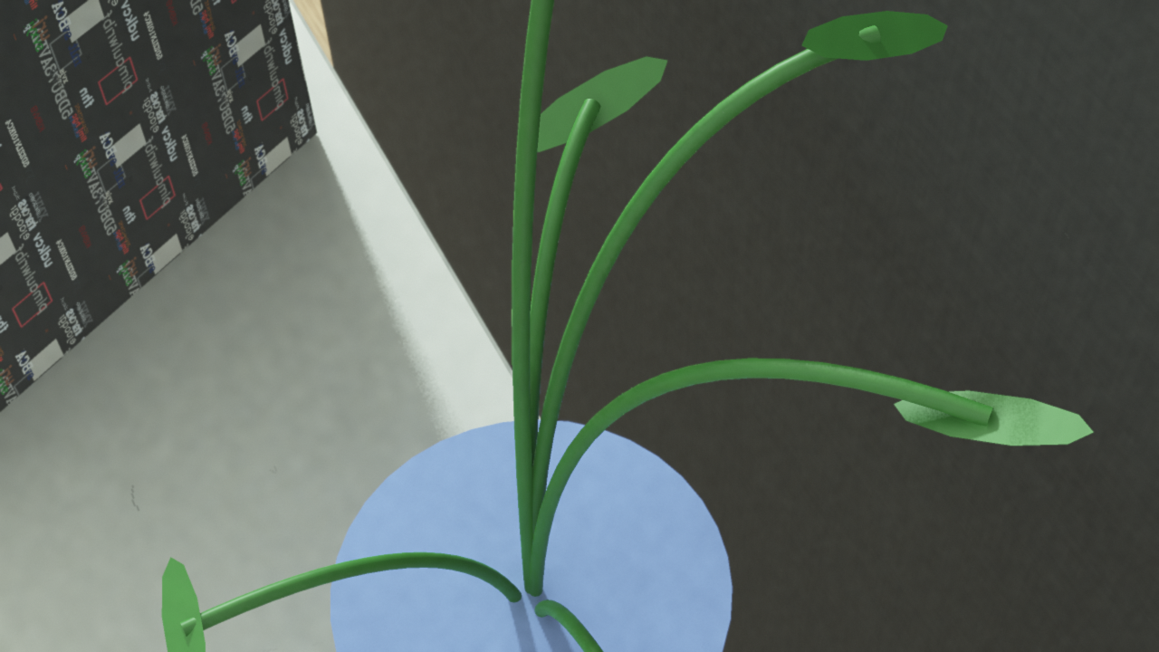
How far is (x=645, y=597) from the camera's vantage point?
18.73 inches

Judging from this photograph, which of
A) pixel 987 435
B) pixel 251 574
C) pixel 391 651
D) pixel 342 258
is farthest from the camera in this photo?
pixel 342 258

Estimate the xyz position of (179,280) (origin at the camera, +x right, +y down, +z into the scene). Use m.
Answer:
(-0.152, -0.017, 0.670)

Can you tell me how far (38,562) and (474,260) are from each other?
0.779 m

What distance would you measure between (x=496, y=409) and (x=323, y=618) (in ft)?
0.324

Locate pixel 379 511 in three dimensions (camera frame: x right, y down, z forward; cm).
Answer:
(-5.6, 5.2, 49.4)

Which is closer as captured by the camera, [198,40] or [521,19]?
[198,40]

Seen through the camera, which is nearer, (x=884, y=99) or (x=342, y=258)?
(x=884, y=99)

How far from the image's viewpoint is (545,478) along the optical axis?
433 mm

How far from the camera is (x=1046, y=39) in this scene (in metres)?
0.518

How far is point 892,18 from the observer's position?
349 mm

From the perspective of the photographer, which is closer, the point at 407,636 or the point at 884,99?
the point at 407,636

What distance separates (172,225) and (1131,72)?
1.164 ft

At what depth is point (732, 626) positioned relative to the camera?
1085 mm

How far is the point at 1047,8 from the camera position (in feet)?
1.678

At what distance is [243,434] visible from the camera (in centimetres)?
62.8

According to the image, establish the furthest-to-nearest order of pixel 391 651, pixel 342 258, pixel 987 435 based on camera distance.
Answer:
pixel 342 258
pixel 391 651
pixel 987 435

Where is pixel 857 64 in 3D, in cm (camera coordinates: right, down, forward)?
(10.0, -9.4, 63.6)

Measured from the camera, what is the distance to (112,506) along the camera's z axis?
61.1 cm

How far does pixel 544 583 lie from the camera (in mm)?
479

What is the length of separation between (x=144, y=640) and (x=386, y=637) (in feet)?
0.475

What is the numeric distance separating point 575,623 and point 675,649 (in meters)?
0.045

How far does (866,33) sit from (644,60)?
7.0 centimetres
